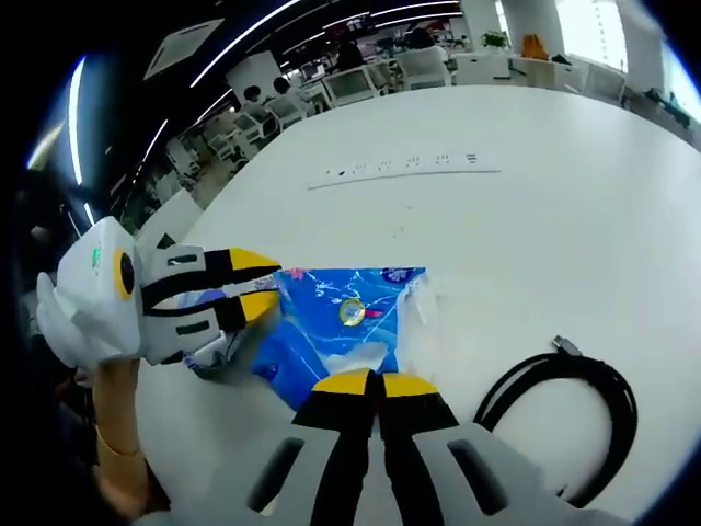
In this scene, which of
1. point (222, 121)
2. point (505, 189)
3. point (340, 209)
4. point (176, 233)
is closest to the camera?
point (505, 189)

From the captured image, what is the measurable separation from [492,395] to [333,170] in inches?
15.15

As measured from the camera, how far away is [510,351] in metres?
0.13

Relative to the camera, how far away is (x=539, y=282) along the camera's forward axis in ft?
0.49

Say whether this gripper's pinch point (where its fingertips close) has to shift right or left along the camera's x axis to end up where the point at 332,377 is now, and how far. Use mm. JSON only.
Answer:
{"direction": "left", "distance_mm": 29}

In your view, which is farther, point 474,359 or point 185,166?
point 185,166

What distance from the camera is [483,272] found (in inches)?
6.82

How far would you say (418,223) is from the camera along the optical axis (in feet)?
0.76

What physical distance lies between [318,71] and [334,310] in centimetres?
364.5

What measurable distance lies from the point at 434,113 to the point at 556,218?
0.39 meters

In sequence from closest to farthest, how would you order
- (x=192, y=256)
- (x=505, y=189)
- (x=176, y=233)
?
(x=192, y=256)
(x=505, y=189)
(x=176, y=233)

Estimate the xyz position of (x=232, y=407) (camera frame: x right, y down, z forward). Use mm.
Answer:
(-135, 138, 167)

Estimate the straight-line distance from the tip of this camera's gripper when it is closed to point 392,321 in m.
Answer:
0.02

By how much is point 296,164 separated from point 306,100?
9.240 ft

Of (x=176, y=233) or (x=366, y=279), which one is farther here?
(x=176, y=233)

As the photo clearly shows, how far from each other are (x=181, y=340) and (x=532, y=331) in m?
0.25

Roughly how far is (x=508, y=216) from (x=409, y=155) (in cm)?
19.4

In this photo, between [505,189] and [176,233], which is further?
[176,233]

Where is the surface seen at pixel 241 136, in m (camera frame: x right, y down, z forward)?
(-1.934, -1.952, 2.680)

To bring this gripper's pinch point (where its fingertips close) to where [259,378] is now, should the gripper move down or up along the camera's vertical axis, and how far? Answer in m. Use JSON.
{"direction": "down", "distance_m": 0.049}

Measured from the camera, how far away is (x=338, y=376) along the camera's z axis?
3.83 inches

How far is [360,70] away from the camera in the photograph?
1771 millimetres

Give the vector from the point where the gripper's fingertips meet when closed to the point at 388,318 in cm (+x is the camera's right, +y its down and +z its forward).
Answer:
(-0.1, -2.5, 0.7)

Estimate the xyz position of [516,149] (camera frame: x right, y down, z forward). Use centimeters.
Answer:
(21.5, -17.2, 26.0)

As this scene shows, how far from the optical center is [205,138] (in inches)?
146.97

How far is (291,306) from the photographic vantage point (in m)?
0.16

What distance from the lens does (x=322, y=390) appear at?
0.09 metres
